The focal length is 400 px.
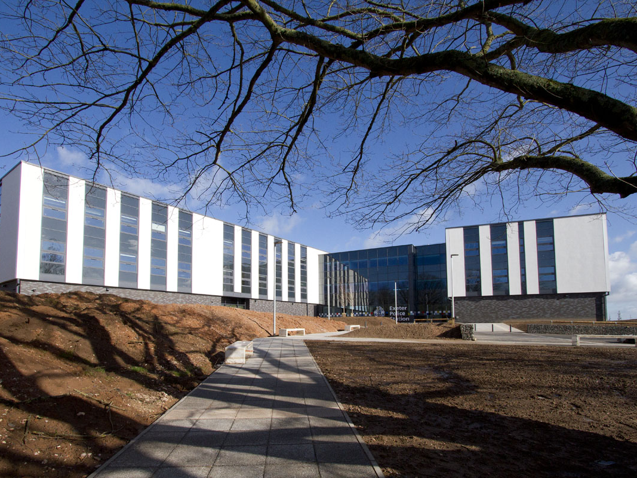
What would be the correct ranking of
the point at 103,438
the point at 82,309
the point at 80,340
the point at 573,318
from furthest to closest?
1. the point at 573,318
2. the point at 82,309
3. the point at 80,340
4. the point at 103,438

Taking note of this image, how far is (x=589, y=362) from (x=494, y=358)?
2570mm

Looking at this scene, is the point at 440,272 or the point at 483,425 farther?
the point at 440,272

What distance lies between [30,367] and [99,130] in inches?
155

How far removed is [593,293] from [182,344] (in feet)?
151

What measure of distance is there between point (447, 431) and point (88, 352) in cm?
720

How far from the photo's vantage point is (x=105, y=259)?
31250 mm

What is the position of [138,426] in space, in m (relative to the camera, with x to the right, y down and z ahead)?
(-2.55, 2.66, 5.56)

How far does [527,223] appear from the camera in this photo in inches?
1799

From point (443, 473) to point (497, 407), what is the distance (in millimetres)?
3314

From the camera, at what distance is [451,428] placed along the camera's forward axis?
5683mm

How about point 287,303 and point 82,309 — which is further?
point 287,303

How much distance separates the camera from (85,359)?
25.8 feet

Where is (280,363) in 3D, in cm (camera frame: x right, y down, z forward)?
(-115, 371, 1181)

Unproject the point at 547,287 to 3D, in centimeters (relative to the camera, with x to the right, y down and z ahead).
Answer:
(2525, 534, 4472)

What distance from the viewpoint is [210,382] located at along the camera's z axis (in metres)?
8.74

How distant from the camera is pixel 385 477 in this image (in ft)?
12.8

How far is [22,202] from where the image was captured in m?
26.8

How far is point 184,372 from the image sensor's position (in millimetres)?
9677

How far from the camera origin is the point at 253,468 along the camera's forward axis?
418 cm

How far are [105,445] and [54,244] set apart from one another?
28897 millimetres

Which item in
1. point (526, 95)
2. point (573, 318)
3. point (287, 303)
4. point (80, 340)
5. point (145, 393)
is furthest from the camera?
point (287, 303)

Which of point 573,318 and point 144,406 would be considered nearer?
point 144,406
